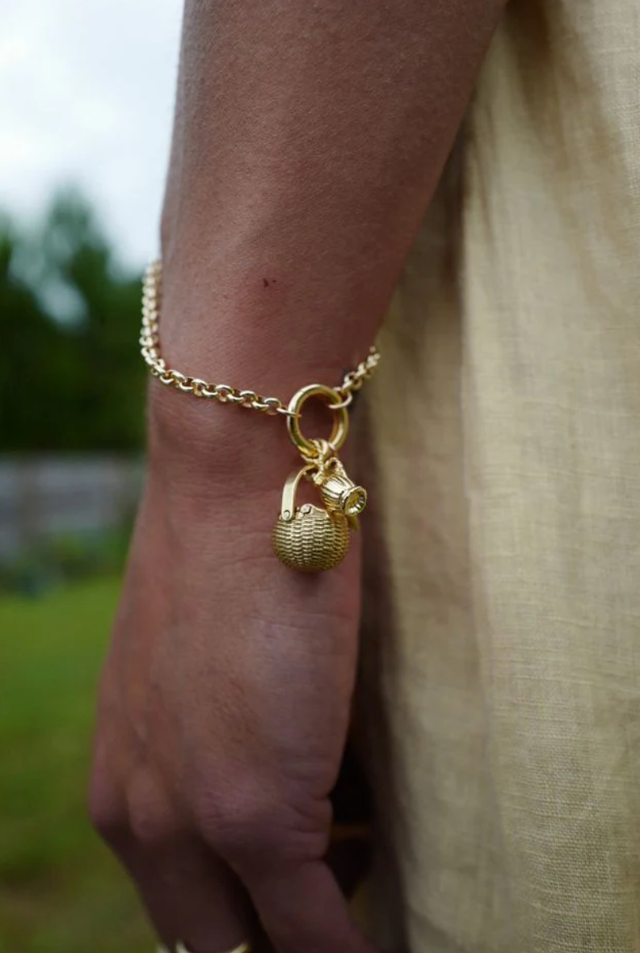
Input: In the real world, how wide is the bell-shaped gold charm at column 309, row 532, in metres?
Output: 0.019 metres
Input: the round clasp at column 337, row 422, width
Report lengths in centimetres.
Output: 1.5 centimetres
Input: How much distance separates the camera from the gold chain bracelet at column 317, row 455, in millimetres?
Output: 357 millimetres
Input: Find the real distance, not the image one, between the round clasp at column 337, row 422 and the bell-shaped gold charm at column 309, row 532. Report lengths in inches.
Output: 1.4 inches
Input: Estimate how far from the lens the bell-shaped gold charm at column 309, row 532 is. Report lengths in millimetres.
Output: 342 millimetres
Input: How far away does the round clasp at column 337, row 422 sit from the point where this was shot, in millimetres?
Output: 365 millimetres
